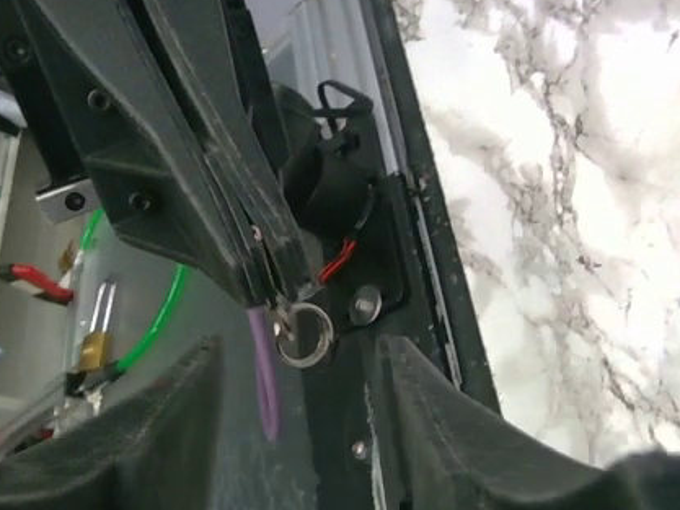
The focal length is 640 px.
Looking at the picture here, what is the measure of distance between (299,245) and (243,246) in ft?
0.037

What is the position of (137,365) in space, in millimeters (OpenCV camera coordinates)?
(-220, 121, 691)

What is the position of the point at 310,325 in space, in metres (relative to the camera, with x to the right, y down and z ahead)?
(-0.007, 0.016, 0.149)

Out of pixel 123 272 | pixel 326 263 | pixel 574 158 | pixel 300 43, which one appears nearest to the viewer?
pixel 574 158

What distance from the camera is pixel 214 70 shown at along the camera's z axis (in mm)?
146

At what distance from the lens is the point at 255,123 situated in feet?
0.646

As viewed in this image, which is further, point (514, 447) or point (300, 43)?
point (300, 43)

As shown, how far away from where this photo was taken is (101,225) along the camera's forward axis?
2.909 ft

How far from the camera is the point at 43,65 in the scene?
0.544 feet

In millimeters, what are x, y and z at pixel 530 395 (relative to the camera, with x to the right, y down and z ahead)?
(107, 79, 357)

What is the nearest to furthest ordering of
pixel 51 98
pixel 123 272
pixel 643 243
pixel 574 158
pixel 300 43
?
pixel 51 98 < pixel 643 243 < pixel 574 158 < pixel 300 43 < pixel 123 272

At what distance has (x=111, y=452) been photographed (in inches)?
3.22

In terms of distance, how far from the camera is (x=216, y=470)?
21.15 inches

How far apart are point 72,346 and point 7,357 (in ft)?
4.978

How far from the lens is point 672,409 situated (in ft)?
0.991

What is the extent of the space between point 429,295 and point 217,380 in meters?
0.306

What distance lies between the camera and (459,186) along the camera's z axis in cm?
44.5

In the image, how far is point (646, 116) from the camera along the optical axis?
1.180 ft

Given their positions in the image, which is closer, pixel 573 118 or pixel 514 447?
pixel 514 447

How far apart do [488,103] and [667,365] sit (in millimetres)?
220

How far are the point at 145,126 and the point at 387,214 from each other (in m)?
0.348

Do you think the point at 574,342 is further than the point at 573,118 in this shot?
No

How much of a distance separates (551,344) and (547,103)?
0.159 m
